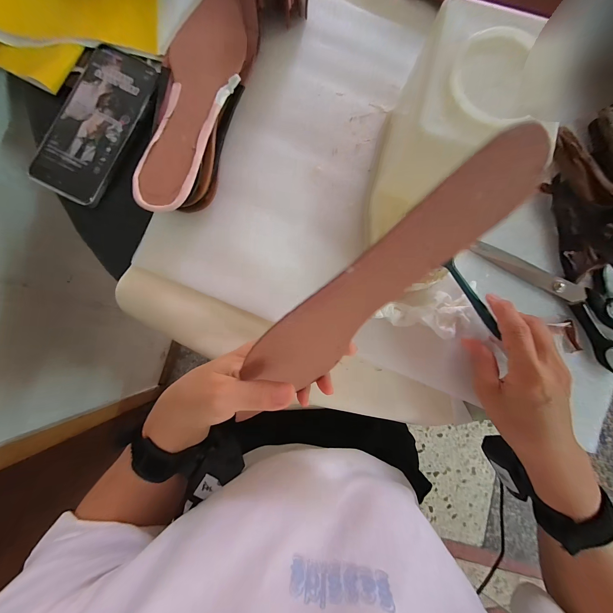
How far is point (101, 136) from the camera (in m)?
0.273
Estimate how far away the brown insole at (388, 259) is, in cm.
16.5
